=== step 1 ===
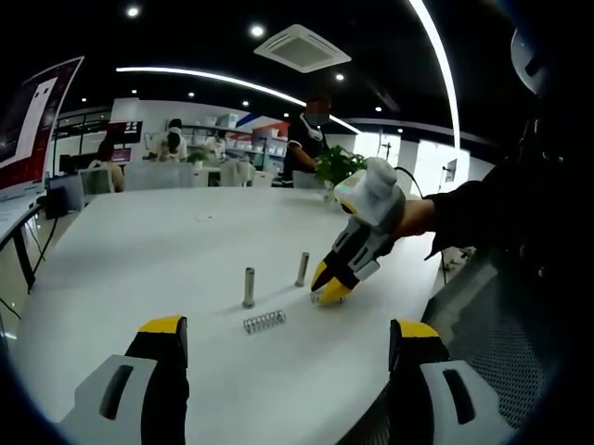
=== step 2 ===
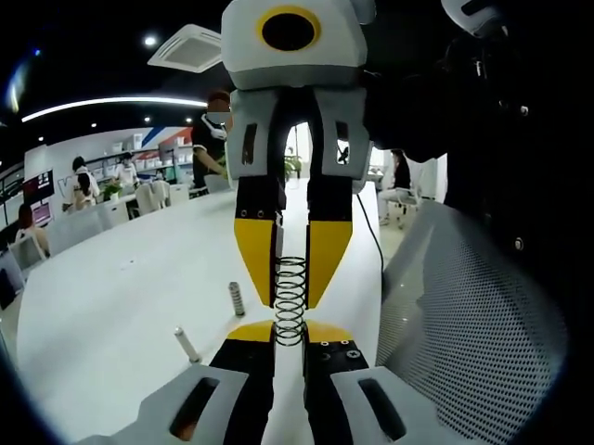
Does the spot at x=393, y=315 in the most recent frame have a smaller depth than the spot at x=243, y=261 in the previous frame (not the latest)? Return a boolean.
true
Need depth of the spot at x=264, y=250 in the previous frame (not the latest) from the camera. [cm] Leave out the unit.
42.4
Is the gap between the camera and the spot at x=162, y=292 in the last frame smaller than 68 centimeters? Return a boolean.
true
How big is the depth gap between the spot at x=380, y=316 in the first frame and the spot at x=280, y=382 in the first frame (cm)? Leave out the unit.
11.1
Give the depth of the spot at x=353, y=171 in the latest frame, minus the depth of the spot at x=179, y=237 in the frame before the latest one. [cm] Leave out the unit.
-31.6
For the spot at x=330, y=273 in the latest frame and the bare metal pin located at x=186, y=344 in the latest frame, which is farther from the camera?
bare metal pin located at x=186, y=344 in the latest frame
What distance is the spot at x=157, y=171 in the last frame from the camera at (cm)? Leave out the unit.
366.4
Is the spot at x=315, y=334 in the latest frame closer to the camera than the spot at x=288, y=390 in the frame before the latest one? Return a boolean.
true
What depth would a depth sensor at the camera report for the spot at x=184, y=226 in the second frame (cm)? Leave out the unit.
69.2
